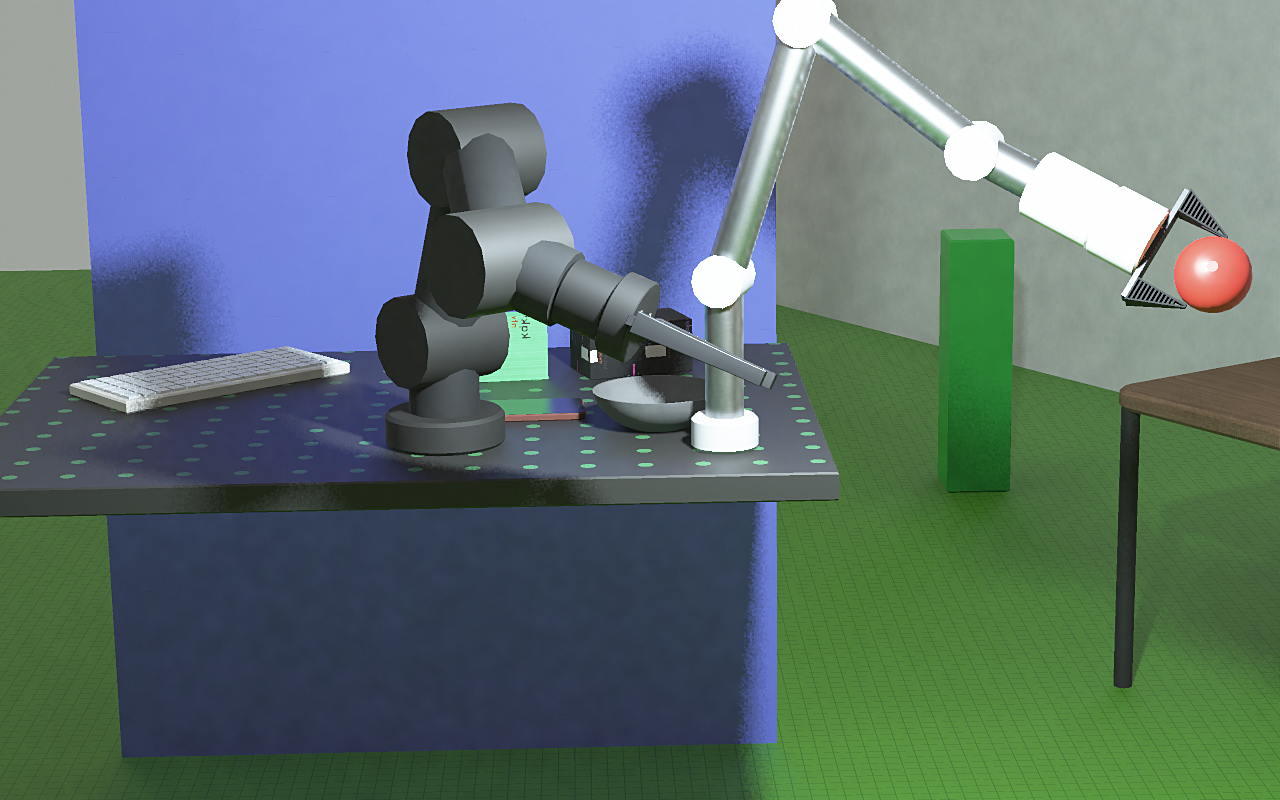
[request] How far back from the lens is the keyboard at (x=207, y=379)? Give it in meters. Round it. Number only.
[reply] 3.0
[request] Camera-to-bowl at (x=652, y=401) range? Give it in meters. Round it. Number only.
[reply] 2.9
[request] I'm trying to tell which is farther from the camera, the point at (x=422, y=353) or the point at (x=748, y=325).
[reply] point at (x=748, y=325)
